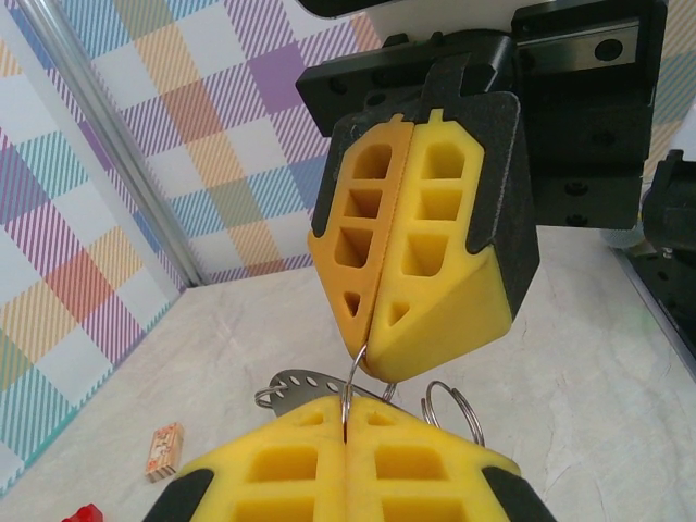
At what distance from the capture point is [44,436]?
0.581 m

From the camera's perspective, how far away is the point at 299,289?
0.688 m

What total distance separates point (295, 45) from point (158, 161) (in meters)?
0.345

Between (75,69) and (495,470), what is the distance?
2.871 feet

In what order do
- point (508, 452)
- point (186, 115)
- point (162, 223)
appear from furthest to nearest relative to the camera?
point (162, 223)
point (186, 115)
point (508, 452)

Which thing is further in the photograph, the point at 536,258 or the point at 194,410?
the point at 194,410

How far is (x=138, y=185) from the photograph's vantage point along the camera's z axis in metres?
0.803

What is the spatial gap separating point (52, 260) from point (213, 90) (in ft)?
1.210

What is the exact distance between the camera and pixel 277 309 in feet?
2.157

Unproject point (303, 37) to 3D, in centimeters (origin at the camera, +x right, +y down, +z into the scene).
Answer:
(-5.7, -34.0, 64.1)

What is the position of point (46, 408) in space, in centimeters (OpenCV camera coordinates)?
(-41.4, 20.4, 59.2)

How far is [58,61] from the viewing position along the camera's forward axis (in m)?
0.704

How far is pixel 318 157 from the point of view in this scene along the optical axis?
0.734 metres

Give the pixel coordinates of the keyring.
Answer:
(348, 389)

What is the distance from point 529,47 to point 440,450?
104 mm

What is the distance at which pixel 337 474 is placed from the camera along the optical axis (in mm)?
62

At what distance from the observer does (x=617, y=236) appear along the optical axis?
49.8 cm

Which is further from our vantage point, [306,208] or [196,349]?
[306,208]
